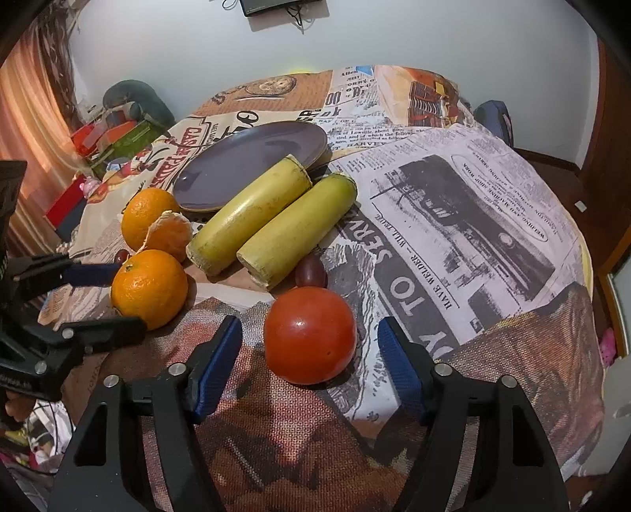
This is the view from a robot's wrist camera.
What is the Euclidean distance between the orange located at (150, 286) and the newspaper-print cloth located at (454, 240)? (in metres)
0.213 metres

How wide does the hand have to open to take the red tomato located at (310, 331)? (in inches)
1.6 inches

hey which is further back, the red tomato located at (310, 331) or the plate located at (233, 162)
The plate

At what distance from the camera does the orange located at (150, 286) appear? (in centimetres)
13.2 centimetres

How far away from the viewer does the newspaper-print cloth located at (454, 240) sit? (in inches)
6.1 inches

